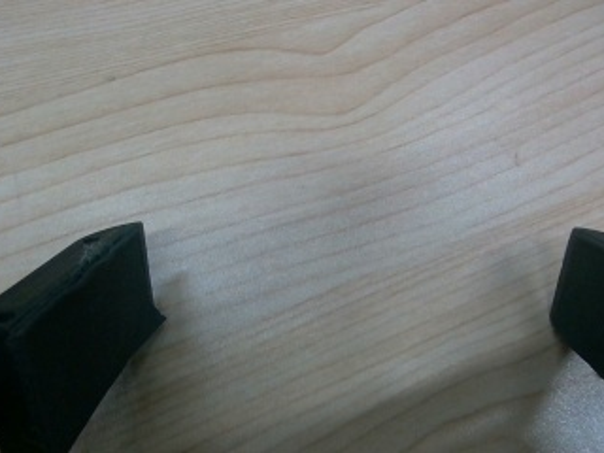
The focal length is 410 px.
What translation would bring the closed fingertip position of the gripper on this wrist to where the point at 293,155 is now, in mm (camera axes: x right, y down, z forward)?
(-15, -27, 1)

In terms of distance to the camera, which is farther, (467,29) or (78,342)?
(467,29)

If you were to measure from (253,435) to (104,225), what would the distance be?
2.50 inches

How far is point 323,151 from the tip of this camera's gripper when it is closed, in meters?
0.029

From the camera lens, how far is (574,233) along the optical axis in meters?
0.078

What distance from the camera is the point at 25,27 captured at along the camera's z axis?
0.137 m

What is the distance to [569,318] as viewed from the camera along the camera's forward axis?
0.269 ft

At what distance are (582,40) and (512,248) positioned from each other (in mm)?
83

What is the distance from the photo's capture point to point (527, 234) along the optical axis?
0.340 ft

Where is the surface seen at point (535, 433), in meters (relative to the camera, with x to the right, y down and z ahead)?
(0.050, 0.044, 0.085)

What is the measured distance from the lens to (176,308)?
9.8 cm

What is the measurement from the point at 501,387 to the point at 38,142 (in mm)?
136

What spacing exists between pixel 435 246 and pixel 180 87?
3.46 inches

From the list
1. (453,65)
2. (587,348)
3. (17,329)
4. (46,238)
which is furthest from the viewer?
(453,65)

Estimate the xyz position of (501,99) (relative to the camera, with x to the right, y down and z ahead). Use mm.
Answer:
(60, -39, 122)

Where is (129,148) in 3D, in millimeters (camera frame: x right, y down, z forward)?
(-49, -22, 117)

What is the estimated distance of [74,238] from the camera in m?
0.105

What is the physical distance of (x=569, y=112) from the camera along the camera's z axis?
0.392 ft

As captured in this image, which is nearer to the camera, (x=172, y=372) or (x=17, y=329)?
(x=17, y=329)

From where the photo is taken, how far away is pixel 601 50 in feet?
0.425

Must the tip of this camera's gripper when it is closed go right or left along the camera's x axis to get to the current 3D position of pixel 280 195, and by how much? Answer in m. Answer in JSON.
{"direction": "left", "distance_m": 0.019}

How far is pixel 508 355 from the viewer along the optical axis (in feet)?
0.300

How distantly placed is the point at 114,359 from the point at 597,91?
0.487ft

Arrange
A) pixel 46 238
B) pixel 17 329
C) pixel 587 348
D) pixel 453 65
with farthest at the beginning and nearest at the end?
pixel 453 65 → pixel 46 238 → pixel 587 348 → pixel 17 329

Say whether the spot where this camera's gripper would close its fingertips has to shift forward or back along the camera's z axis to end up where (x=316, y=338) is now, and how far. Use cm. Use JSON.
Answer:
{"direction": "back", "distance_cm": 1.9}

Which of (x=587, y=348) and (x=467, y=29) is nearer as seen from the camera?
(x=587, y=348)

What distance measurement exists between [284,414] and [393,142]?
76 mm
